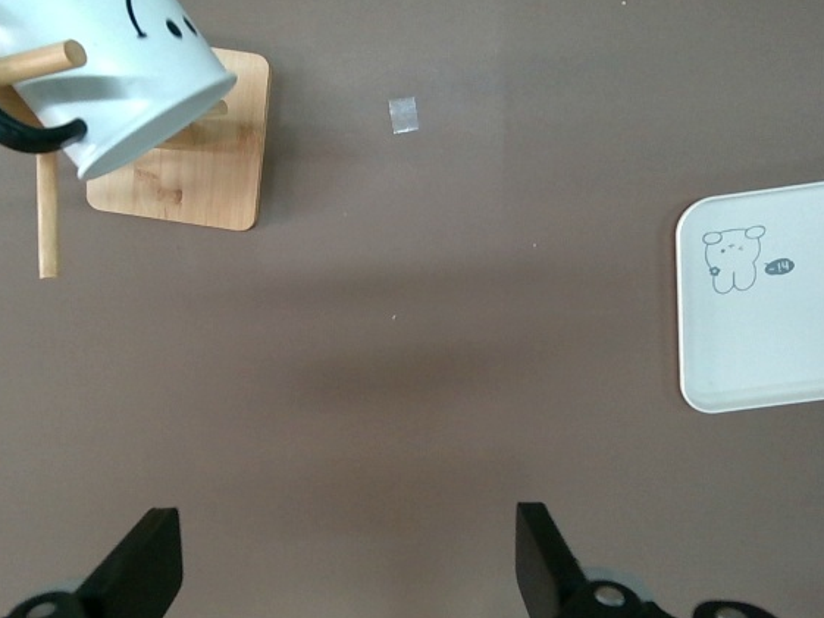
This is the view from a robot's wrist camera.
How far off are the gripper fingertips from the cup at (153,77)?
roughly 20.5 centimetres
